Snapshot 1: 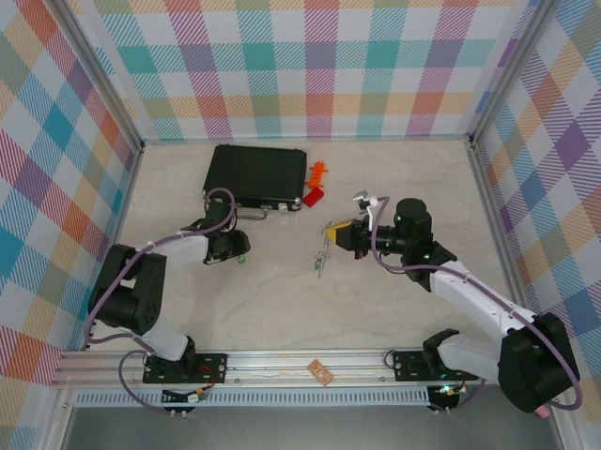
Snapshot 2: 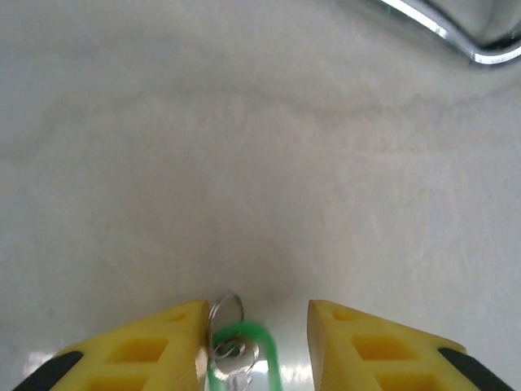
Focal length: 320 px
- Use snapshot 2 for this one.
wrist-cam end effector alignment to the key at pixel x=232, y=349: Left 0.3 in and down 0.5 in
